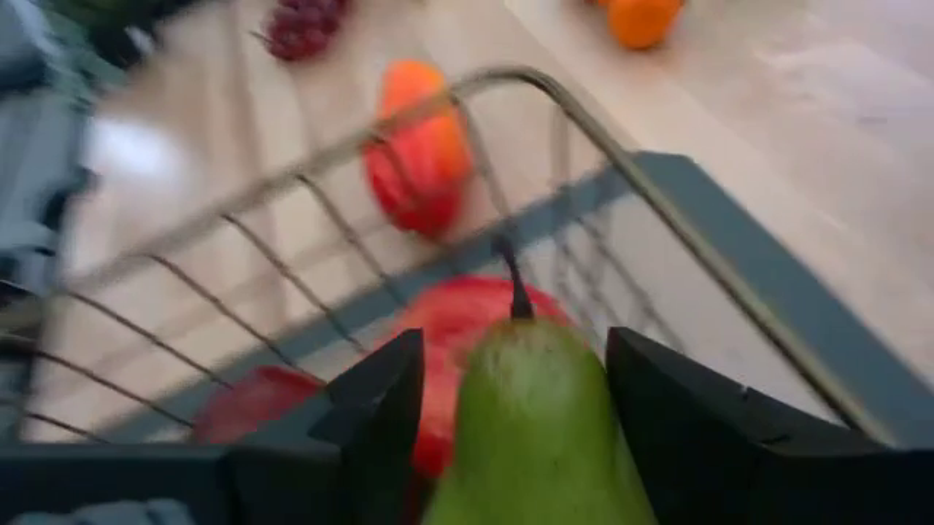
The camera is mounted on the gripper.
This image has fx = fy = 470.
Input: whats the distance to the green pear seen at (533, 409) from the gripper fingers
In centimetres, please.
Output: Roughly 3 centimetres.
